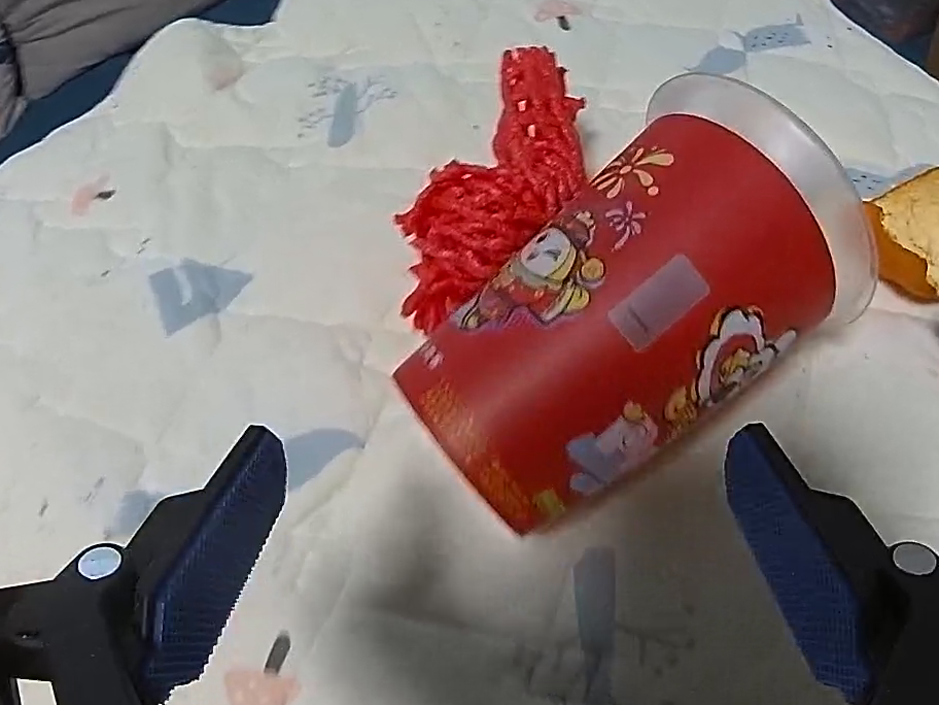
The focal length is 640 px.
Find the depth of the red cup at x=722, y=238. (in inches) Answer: approximately 5.5 inches
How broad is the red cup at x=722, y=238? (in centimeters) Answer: approximately 6.2 centimeters
